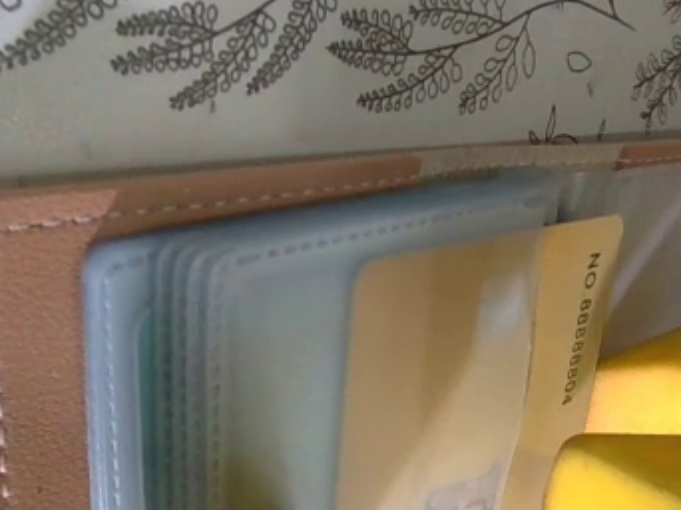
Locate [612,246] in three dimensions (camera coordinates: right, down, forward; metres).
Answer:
(0.044, -0.001, 0.129)

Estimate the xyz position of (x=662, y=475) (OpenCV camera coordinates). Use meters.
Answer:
(0.040, 0.028, 0.099)

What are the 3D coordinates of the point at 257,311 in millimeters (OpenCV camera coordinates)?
(-9, 6, 82)

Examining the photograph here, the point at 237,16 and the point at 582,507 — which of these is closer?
the point at 237,16

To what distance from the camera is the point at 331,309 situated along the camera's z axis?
0.292ft

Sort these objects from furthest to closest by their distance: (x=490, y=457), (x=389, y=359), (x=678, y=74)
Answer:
(x=678, y=74), (x=490, y=457), (x=389, y=359)

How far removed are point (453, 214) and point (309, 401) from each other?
0.030m

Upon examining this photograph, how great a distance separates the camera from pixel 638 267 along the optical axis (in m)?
0.141

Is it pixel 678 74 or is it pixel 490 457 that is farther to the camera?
pixel 678 74

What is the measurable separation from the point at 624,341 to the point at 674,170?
3.2 cm

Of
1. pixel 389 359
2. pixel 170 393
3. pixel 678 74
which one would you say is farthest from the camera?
pixel 678 74

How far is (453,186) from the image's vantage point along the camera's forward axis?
0.345 ft

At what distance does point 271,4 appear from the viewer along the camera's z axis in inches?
3.32

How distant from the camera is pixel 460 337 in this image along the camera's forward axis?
0.352 ft

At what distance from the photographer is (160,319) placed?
0.248 feet

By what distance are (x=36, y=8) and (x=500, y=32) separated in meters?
0.064

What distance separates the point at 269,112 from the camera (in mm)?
88

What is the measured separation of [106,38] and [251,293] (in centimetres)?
2.9

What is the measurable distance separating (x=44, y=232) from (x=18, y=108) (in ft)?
0.037

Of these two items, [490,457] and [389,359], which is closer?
[389,359]

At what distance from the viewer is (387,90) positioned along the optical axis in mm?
98

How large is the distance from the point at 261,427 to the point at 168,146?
0.032 m

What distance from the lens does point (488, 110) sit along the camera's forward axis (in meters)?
0.112
